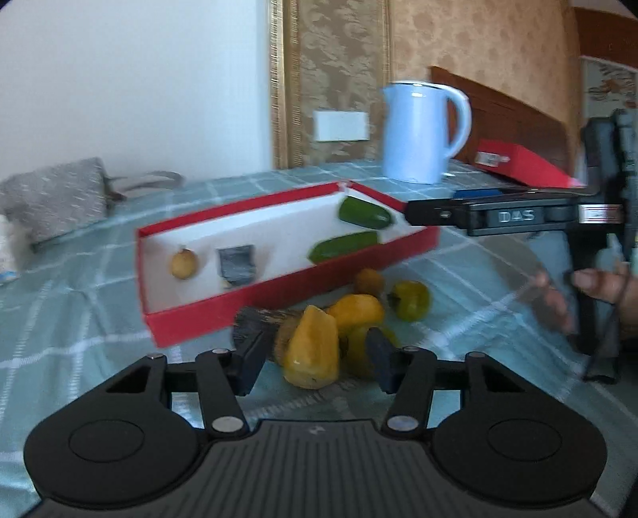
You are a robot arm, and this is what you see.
Operator: How must the yellow wax-apple-shaped fruit @ column 311, row 360 translate in the camera frame (left/right, up/down, forward/back) to arrive where the small tan fruit @ column 184, row 263 is? Use cm.
Robot: left 12.4, then up 5.4, then forward 11.2
Operator: Is the red box @ column 180, row 322 on the right-hand or left-hand side of the yellow wax-apple-shaped fruit @ column 311, row 360 in this picture?
Robot: left
